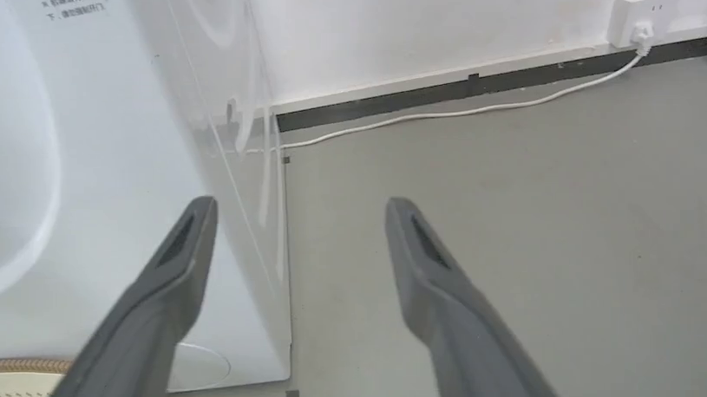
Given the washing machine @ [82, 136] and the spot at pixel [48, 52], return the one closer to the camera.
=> the spot at pixel [48, 52]
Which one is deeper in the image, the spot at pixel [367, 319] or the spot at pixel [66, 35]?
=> the spot at pixel [367, 319]
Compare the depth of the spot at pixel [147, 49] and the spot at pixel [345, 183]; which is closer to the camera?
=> the spot at pixel [147, 49]
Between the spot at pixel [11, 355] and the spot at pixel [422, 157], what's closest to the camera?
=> the spot at pixel [11, 355]
